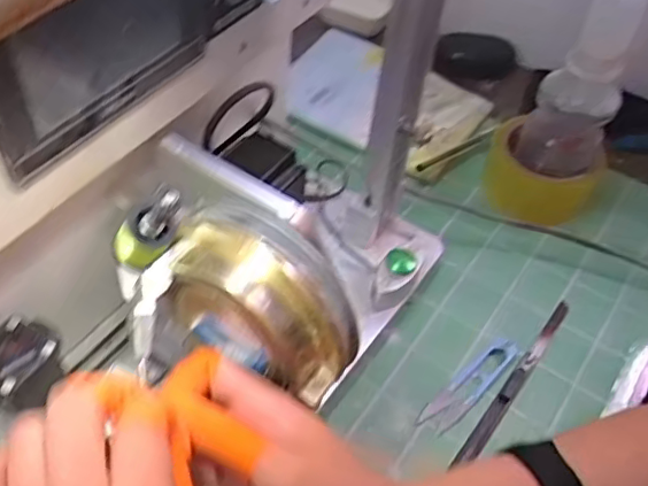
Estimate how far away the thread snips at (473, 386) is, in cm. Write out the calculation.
Edge pixels: (417, 426), (507, 340)
Actual span: about 9.4 cm
Span in pixels = sqrt((507 - 417)^2 + (426 - 340)^2) = 124 px
Focal length: about 670 px
Depth = focal length * actual span / span in pixels = 670 * 9.4 / 124 = 50.8 cm
